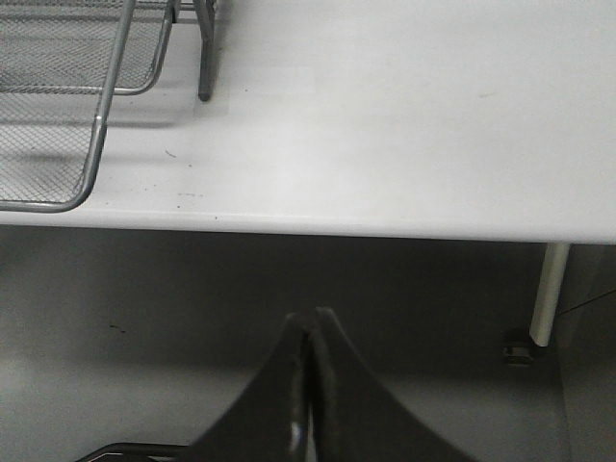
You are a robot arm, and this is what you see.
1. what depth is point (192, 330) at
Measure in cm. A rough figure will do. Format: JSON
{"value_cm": 105}
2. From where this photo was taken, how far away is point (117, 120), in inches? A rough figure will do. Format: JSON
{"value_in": 16}
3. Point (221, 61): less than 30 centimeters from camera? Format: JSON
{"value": false}
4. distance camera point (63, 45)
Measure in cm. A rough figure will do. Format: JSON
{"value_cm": 44}
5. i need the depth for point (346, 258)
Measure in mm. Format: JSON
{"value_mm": 1088}
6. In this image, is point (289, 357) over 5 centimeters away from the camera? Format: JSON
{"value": true}
